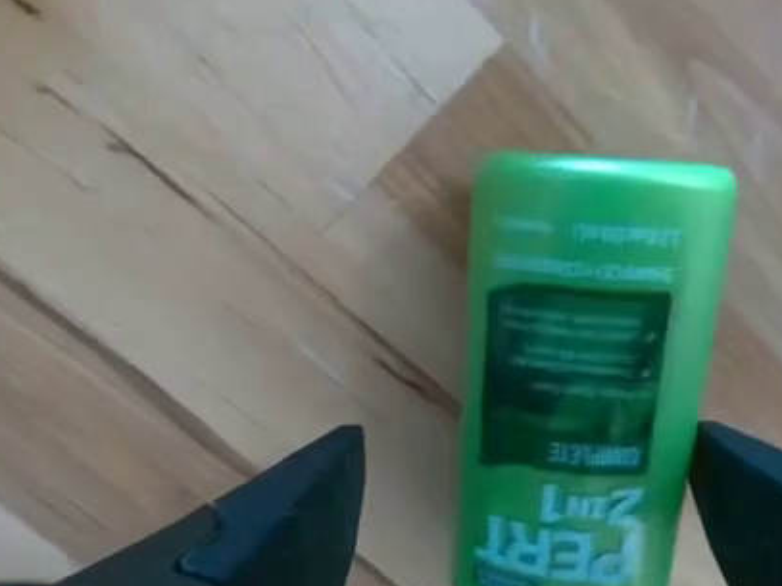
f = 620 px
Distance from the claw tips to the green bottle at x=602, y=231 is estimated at 4.1 centimeters.
